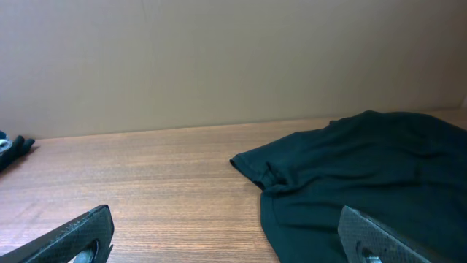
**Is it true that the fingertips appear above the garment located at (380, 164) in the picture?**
no

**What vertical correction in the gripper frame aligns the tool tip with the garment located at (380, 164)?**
down 14.7 cm

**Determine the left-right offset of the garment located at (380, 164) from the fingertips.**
right 25.3 cm

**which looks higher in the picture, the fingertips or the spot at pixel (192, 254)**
the fingertips

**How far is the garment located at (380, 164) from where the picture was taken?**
40.1 cm

